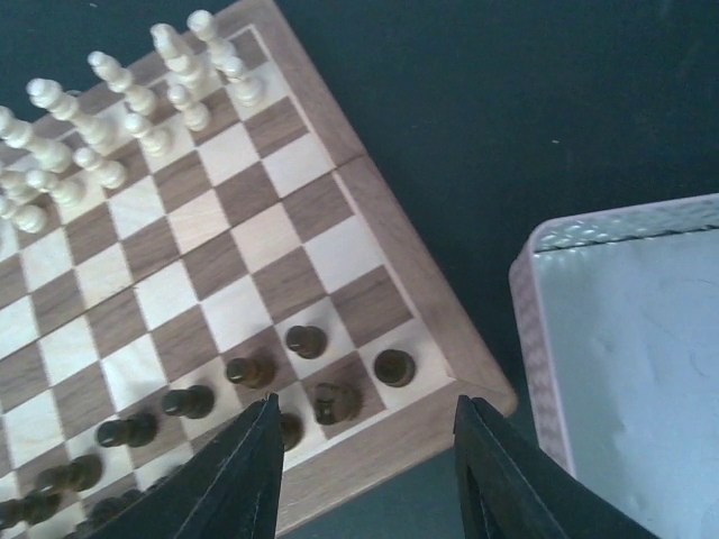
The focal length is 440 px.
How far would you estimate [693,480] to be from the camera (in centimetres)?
18.5

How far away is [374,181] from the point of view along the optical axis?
224mm

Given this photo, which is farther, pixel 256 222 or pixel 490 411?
pixel 256 222

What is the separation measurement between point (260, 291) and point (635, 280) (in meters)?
0.18

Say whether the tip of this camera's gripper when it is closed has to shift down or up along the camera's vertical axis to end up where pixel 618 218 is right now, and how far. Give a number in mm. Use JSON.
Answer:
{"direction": "up", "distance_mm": 55}

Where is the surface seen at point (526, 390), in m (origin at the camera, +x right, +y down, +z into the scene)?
(0.082, 0.057, 0.208)

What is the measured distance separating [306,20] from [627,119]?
208 mm

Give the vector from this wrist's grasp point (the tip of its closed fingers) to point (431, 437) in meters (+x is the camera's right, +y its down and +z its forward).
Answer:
(0.030, 0.038, 0.093)

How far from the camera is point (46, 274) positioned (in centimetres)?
24.8

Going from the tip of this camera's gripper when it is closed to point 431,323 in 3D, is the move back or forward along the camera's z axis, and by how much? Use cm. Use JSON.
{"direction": "forward", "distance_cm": 10.5}

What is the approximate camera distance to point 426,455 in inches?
7.37

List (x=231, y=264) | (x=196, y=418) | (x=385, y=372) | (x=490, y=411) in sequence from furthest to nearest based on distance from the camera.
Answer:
1. (x=231, y=264)
2. (x=196, y=418)
3. (x=385, y=372)
4. (x=490, y=411)

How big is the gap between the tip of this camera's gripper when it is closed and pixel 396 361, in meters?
0.07

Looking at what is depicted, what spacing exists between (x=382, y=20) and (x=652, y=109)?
0.17 metres

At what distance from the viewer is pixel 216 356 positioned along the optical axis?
0.708 feet

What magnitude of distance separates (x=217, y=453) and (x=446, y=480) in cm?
16.7

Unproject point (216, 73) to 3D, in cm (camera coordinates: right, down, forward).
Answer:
(-8.4, -11.9, 26.4)

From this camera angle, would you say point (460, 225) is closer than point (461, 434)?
No

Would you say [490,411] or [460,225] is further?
[460,225]

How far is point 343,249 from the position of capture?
218mm

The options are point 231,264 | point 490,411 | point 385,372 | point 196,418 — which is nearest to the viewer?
point 490,411

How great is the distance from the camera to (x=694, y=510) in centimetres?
18.2

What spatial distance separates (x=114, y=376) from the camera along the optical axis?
22.3cm

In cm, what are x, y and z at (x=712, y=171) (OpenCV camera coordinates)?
(18.1, -5.0, 22.0)

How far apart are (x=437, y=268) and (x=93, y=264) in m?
0.19

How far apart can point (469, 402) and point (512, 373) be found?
13.8cm

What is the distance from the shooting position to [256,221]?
0.23 metres
